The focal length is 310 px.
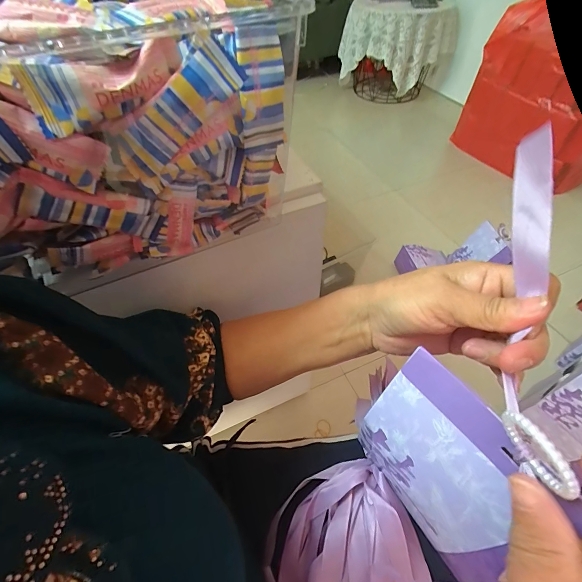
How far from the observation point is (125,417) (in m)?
0.188

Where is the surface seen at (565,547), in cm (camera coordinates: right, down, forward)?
(10.6, 9.9, 12.0)

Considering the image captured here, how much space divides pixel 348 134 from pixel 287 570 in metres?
1.454

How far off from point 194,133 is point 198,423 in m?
0.220

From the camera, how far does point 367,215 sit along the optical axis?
1151 mm

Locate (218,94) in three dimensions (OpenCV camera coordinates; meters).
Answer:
(-0.033, -0.091, 0.144)

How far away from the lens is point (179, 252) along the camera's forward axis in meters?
0.236

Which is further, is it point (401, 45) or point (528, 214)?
point (401, 45)

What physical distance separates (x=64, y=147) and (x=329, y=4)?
112.8cm

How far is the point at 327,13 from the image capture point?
946 mm

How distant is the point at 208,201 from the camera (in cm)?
20.7

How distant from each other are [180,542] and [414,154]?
4.459 ft

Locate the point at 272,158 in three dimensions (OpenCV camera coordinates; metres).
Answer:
(-0.012, -0.085, 0.200)

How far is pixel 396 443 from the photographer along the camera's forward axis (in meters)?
0.228

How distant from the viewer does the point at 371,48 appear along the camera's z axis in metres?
1.028

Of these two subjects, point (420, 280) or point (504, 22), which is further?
point (504, 22)

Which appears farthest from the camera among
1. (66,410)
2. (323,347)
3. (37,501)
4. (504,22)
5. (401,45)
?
(401,45)

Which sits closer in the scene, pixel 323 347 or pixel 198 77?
pixel 198 77

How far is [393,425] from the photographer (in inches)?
8.78

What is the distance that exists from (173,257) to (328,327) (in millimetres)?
135

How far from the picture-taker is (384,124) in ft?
4.212

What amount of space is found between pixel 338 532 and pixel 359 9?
3.913 ft

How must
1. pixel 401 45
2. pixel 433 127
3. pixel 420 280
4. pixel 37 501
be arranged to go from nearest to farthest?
pixel 37 501 < pixel 420 280 < pixel 401 45 < pixel 433 127
